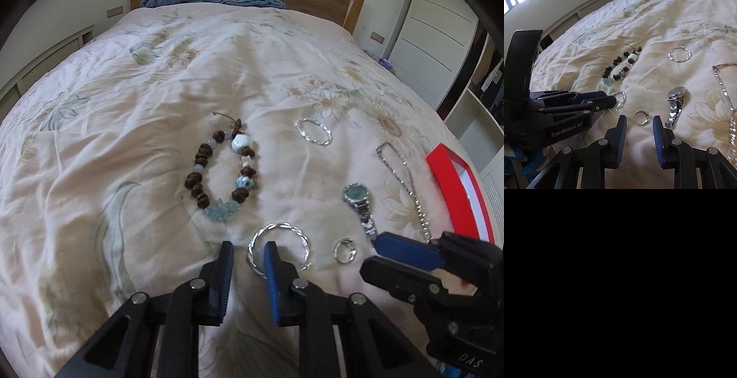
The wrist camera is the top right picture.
Q: How far away does the silver watch at x=675, y=103 sit from the point where this was shot?
A: 13.8 centimetres
Q: What's the camera's distance to the point at x=549, y=9?
A: 94.4 centimetres
Q: Estimate the camera's range to the point at x=575, y=96.
A: 17.3 centimetres
Q: Looking at this photo, what's the depth of the point at x=679, y=133?
A: 11.4 centimetres
Q: Estimate how far from the lens the point at x=627, y=20 is.
A: 33.5 centimetres
Q: Give me the range from the camera to the point at x=572, y=102.
A: 16.8 centimetres
Q: How far into the scene is the point at x=657, y=95, counting from the camera?
A: 15.5 centimetres
Q: What is the depth value of the point at x=596, y=131?
A: 15.7 centimetres
